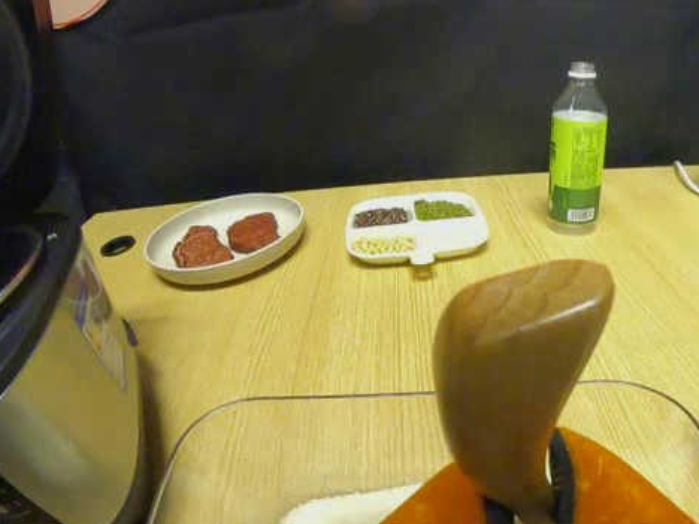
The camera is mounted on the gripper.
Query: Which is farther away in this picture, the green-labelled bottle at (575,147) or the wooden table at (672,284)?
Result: the green-labelled bottle
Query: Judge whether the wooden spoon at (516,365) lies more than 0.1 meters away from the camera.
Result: no
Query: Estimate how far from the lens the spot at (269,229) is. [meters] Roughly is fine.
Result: 0.59 meters
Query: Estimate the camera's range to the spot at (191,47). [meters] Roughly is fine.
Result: 0.65 meters
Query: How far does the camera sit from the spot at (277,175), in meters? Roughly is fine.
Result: 0.76 meters
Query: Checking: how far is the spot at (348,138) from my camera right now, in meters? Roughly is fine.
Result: 0.72 meters
